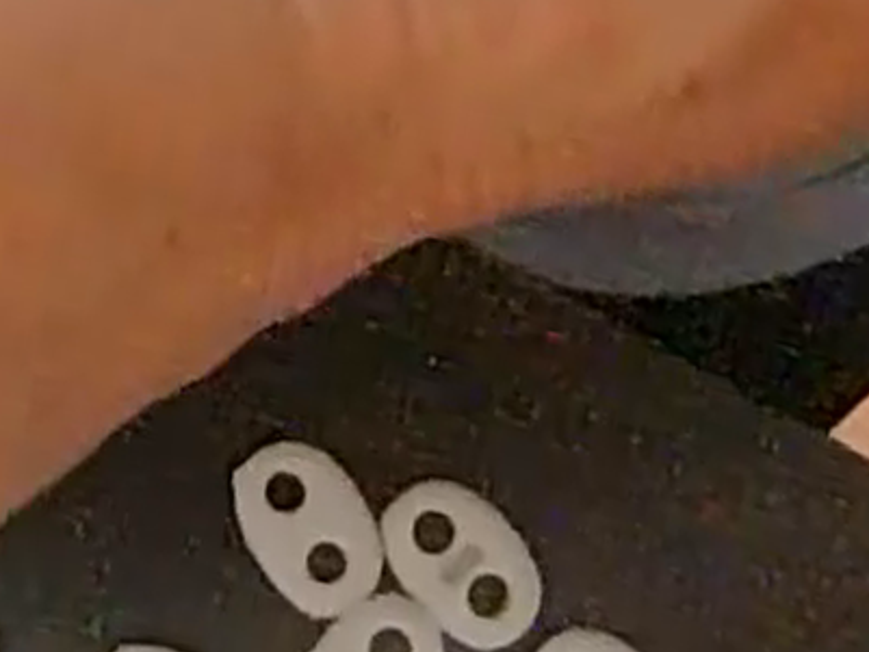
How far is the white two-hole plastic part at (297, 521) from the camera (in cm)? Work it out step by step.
Opposite edges: (259, 449), (359, 602)
True size ≈ 2.3 cm
Apparent size = √((359 - 259)² + (602 - 449)²) = 183 px
Focal length ≈ 1700 px
Distance = focal length · true size / apparent size = 1700 · 2.3 / 183 = 21.4 cm
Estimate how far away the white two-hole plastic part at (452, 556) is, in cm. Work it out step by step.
Opposite edges: (396, 497), (531, 629)
True size ≈ 2.3 cm
Apparent size = √((531 - 396)² + (629 - 497)²) = 189 px
Distance = focal length · true size / apparent size = 1700 · 2.3 / 189 = 20.7 cm
